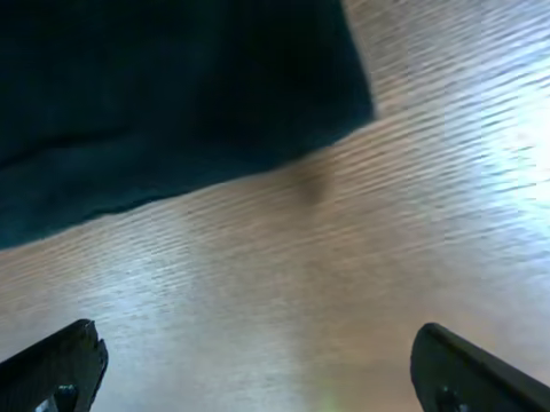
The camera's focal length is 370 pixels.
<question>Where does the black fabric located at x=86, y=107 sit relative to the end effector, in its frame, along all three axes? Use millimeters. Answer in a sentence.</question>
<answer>The three-part move needed to put the fingertips on the black fabric located at x=86, y=107 is 54 mm left, 51 mm up and 46 mm forward.</answer>
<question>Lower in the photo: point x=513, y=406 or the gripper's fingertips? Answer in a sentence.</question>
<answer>Point x=513, y=406 is lower in the photo.</answer>
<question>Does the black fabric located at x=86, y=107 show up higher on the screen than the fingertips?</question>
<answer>Yes.</answer>
